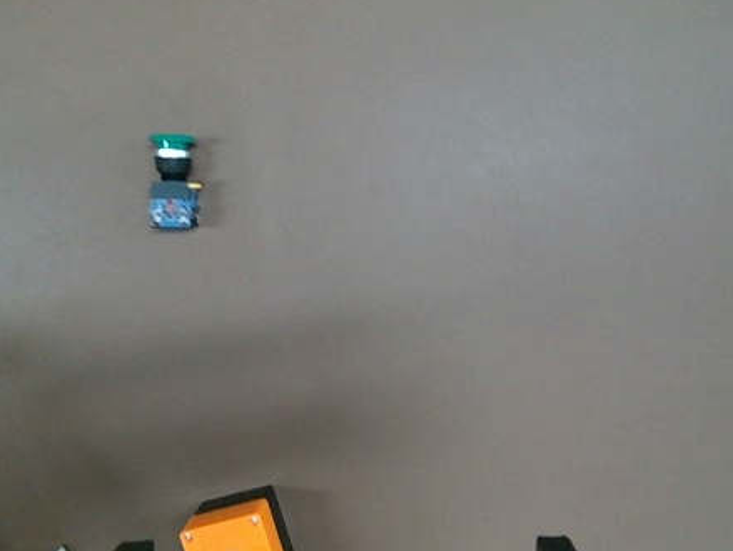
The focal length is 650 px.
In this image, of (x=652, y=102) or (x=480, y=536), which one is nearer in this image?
(x=652, y=102)

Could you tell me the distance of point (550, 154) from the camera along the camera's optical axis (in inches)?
21.96

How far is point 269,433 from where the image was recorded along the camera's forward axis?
0.594 m

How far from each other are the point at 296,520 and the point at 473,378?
215 millimetres

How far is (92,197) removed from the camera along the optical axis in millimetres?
585

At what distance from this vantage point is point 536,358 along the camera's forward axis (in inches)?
22.59

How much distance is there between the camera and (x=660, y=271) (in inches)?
22.05

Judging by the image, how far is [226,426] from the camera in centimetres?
59.6

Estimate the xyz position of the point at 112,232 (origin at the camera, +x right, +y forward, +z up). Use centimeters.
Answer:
(-22.6, 58.6, 3.7)

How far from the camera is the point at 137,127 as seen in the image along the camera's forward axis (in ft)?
1.891

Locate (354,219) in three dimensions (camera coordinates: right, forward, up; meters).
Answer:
(-0.010, 0.573, 0.048)

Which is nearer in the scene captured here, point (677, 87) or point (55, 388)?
point (677, 87)

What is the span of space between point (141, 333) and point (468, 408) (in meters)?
0.306

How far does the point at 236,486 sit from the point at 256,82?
36.6cm

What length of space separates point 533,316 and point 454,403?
106mm

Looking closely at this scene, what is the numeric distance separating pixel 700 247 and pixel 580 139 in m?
0.143

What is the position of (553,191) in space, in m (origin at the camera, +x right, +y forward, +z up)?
(0.162, 0.560, 0.073)

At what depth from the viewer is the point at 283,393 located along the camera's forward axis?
59.0cm

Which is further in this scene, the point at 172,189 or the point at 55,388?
the point at 55,388

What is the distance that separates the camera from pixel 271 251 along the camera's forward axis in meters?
0.580

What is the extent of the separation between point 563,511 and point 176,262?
42.3 centimetres
